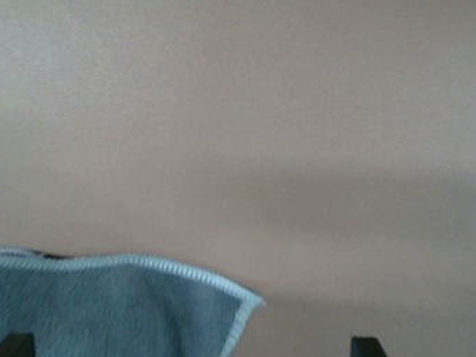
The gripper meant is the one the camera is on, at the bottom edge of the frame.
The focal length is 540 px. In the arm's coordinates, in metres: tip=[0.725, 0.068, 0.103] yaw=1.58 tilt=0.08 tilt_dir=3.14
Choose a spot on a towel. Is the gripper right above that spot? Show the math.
Towel: at (136, 331)
Going straight down, the gripper lands at: (209, 264)
Gap right in the picture ≈ -0.034 m
Gap up in the picture ≈ -0.028 m
Picture right, in the arm's axes = (cos(yaw), sin(yaw)) = (cos(1.58), sin(1.58)) = (-0.009, 1.000)
Picture up, in the arm's axes = (-sin(yaw), cos(yaw)) = (-1.000, -0.009)
Move = gap right × picture right + gap up × picture up = -0.034 × (-0.009, 1.000) + (-0.028) × (-1.000, -0.009) = (0.028, -0.034) m
Goal = tip + move = (0.725, 0.068) + (0.028, -0.034) = (0.753, 0.034) m
Distance to move = √(0.028² + (-0.034)²) = 0.044 m
Lined up (within 0.02 m)? 0.044 ≥ 0.02, so no
